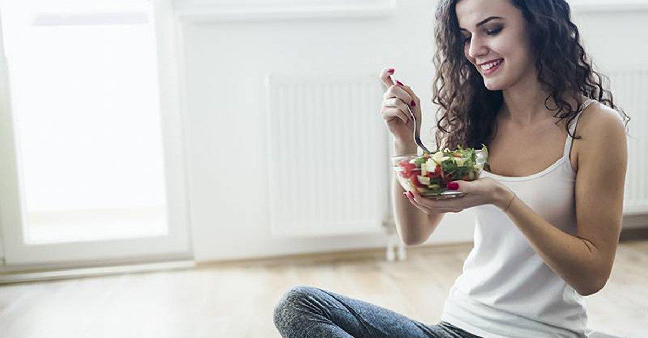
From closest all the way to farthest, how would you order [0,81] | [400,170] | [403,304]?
[400,170] → [403,304] → [0,81]

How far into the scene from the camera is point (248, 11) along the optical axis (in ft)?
7.86

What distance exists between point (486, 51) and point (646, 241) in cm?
189

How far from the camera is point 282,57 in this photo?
2451 millimetres

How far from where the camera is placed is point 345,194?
2.45 metres

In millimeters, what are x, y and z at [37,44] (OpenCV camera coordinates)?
(-1086, -472, 2471)

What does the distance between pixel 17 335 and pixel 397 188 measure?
128 cm

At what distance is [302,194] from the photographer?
243 cm

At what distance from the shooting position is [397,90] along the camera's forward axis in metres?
1.16

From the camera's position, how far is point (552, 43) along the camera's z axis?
3.45 ft

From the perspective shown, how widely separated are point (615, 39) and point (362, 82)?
1073 millimetres

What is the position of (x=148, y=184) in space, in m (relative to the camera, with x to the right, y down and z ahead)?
(-0.74, 0.06, 2.75)

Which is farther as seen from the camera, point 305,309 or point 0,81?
point 0,81

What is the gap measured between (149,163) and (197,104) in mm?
428

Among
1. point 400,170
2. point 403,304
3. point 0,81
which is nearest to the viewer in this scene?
point 400,170

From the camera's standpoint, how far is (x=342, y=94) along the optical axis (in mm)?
2387

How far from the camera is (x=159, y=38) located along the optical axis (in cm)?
246

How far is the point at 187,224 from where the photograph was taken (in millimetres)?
2574

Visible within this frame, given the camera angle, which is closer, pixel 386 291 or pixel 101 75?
pixel 386 291

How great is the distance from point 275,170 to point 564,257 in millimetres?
1546

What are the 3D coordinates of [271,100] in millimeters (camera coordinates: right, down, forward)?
(-188, -249, 2355)

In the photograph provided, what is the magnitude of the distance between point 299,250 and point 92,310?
32.2 inches

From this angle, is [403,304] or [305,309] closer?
[305,309]
